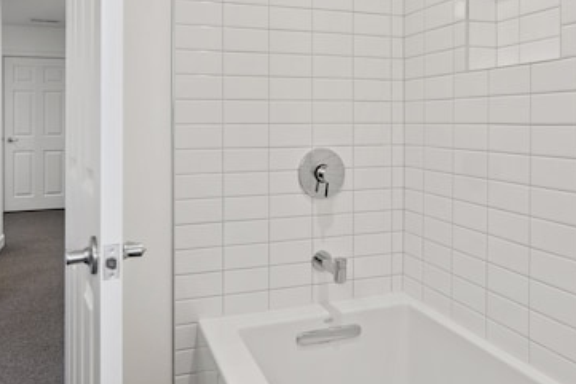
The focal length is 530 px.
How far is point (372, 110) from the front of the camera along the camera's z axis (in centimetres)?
196

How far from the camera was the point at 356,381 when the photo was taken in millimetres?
1840

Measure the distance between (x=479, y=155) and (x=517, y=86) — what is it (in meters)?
0.25

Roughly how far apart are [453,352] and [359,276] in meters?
0.45

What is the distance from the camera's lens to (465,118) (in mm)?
1674

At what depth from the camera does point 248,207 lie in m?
1.83

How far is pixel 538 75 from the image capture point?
1380 mm

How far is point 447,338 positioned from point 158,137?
3.79 feet

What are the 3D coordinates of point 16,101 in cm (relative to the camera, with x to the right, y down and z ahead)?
(-357, -119, 693)

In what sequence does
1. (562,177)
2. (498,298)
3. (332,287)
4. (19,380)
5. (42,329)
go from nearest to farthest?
(562,177) < (498,298) < (332,287) < (19,380) < (42,329)

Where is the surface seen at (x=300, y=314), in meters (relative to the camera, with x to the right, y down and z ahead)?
(0.04, 0.43, 1.85)

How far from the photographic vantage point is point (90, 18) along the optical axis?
115cm

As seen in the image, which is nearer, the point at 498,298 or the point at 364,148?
the point at 498,298

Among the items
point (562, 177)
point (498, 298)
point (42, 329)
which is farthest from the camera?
point (42, 329)

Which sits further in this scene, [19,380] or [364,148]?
[19,380]

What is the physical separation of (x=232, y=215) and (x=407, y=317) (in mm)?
743

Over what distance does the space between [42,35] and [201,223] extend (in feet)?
21.2

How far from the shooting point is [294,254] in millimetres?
1893

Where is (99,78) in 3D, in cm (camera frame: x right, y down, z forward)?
(-36, -22, 100)

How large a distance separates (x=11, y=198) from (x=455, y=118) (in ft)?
22.5

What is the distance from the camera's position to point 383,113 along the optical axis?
78.0 inches

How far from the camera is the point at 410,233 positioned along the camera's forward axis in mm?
1991

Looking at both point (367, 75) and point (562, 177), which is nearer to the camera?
point (562, 177)
